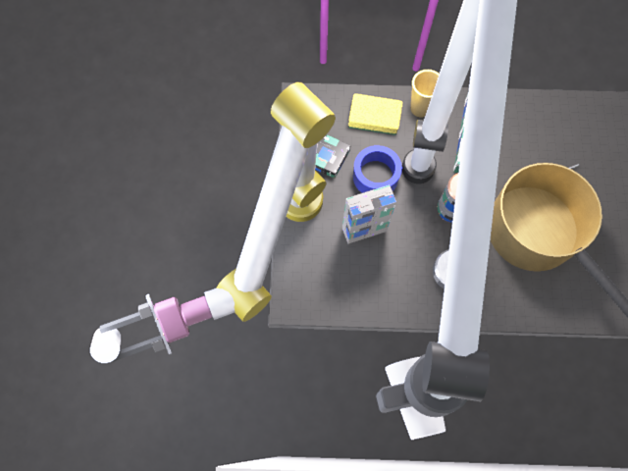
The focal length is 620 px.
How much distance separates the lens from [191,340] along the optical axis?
2.177 m

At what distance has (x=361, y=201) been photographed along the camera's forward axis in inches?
46.65

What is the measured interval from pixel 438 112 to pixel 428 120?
4.5 centimetres

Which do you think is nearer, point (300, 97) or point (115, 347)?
point (300, 97)

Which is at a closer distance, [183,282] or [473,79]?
[473,79]

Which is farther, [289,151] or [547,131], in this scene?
[547,131]

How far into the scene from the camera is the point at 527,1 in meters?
2.650

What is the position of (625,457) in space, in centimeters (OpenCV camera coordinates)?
(102.6, 73.2, 205.2)

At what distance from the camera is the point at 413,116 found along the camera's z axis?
4.711 ft

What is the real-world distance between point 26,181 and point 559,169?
194.1cm

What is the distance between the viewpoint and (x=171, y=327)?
117.0 cm

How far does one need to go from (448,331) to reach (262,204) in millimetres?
510

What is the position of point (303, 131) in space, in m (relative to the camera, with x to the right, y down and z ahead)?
(-0.016, -0.166, 0.997)

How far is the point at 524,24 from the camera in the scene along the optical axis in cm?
261.2

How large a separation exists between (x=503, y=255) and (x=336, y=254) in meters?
0.354

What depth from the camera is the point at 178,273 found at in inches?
88.83

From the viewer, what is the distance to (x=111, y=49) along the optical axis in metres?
2.569
